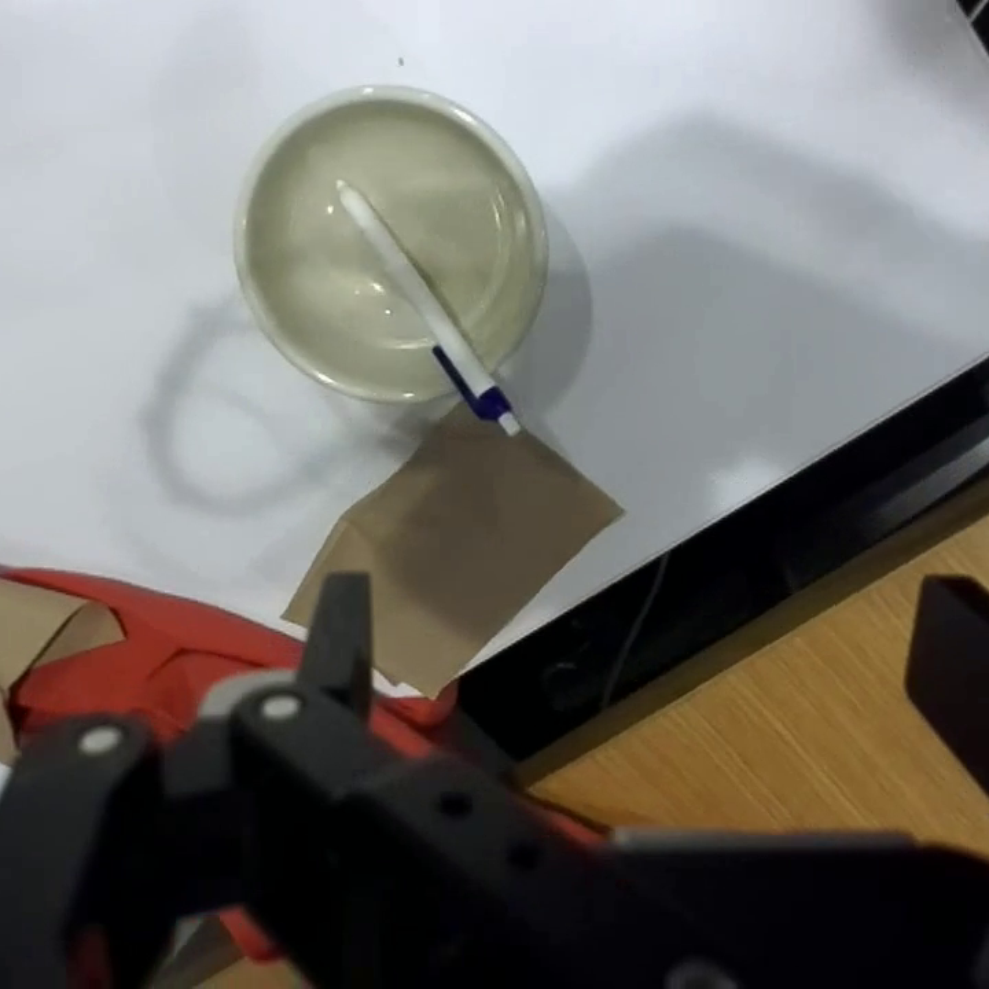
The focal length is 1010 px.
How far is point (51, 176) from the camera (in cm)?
48.6
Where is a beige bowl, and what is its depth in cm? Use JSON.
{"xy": [393, 139], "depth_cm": 44.1}
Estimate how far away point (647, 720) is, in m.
0.596
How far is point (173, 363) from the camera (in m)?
0.524
